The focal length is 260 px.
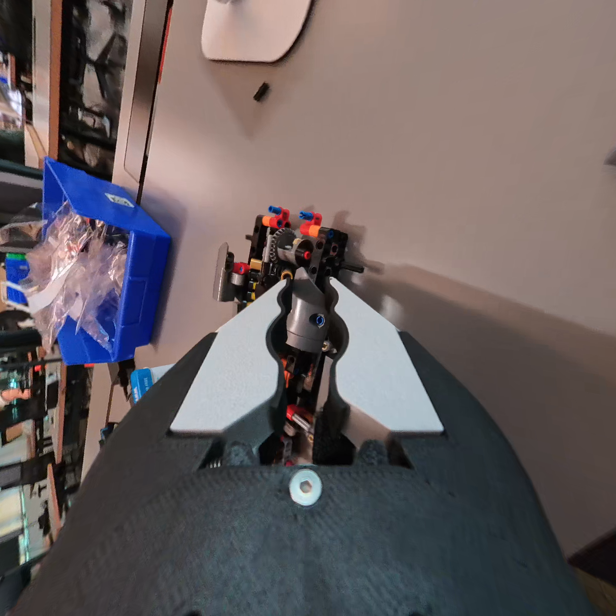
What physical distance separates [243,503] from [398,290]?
13.8 centimetres

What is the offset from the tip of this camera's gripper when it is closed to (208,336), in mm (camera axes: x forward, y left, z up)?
(-59, 36, -26)

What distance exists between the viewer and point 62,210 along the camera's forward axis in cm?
39.9

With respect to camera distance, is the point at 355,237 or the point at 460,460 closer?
the point at 460,460

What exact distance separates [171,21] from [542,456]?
569 millimetres

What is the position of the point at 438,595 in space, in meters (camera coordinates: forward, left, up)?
(0.038, -0.019, -0.042)

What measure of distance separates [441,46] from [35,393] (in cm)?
616.2

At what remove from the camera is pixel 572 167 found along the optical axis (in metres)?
0.11

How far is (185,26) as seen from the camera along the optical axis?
1.029ft

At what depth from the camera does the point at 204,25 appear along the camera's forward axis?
0.28 m

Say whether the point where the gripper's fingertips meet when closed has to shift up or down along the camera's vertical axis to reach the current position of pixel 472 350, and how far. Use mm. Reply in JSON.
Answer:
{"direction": "down", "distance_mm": 37}

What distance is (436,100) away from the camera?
0.462 feet

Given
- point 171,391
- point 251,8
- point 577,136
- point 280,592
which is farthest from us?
point 251,8

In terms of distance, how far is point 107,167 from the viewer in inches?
121.78

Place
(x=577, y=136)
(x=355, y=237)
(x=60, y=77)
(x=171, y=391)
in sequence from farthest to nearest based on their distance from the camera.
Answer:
(x=60, y=77) → (x=355, y=237) → (x=577, y=136) → (x=171, y=391)

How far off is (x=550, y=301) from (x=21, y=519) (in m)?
7.95

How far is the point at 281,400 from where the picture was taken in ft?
0.24

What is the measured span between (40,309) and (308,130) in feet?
1.45

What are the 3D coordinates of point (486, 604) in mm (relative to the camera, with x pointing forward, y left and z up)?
(37, -25, -42)

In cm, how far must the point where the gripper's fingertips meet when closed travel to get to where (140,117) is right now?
48.0

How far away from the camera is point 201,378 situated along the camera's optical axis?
0.08 meters

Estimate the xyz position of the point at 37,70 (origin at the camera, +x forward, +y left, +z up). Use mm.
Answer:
(1323, 1387, 1218)

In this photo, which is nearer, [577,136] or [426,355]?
[426,355]

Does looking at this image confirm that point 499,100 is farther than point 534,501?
Yes

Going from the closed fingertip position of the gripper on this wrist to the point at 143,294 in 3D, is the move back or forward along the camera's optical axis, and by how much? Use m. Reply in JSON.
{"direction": "forward", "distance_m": 0.207}

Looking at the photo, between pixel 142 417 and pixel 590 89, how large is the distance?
19.8 cm

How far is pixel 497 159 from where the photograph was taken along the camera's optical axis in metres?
0.12
